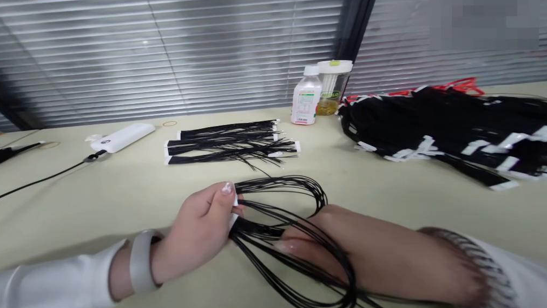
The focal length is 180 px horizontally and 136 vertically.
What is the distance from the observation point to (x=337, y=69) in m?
0.438

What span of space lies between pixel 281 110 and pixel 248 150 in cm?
30.5

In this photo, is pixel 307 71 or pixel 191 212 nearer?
pixel 191 212

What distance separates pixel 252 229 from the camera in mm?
203

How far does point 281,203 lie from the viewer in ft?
0.895

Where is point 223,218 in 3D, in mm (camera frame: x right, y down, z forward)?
(-48, 81, 174)

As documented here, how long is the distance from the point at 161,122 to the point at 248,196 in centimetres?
44.7

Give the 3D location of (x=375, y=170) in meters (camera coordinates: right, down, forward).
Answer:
(0.161, 0.034, 0.342)

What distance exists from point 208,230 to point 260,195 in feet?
0.413

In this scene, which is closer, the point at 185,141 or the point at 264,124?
the point at 185,141

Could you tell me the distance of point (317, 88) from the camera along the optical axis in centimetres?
41.4

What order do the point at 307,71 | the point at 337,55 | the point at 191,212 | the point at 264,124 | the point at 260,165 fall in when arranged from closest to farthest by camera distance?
the point at 191,212
the point at 260,165
the point at 307,71
the point at 264,124
the point at 337,55

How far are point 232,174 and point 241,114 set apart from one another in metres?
0.349

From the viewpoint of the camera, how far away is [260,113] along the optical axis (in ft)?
1.937

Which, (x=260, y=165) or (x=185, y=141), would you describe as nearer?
(x=260, y=165)

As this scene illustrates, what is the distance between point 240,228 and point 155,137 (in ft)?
1.222

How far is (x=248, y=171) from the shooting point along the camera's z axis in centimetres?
32.2

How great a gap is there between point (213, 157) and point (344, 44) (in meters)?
0.563

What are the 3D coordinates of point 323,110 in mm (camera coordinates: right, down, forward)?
(143, -172, 551)

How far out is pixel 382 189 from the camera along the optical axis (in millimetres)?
304

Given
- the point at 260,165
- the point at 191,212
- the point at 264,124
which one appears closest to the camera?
the point at 191,212

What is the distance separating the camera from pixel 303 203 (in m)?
0.273

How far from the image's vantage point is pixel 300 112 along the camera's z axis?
46.3 cm
